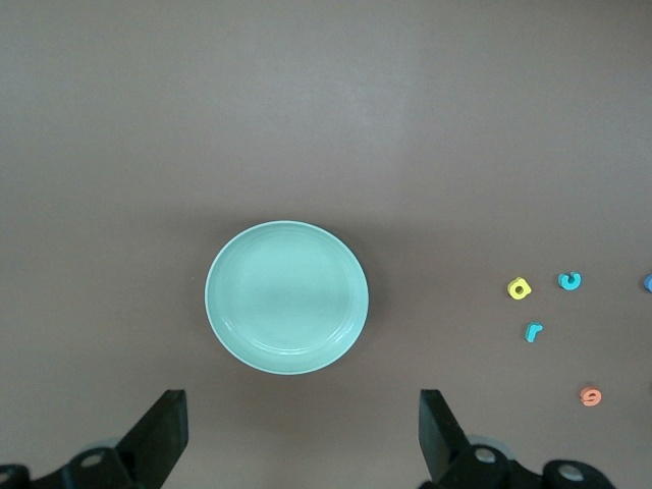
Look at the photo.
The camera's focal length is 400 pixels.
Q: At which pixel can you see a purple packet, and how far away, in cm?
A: I can't answer that: there isn't a purple packet in the photo.
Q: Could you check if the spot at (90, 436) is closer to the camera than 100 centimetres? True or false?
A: True
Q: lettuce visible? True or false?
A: False
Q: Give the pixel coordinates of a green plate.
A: (287, 296)
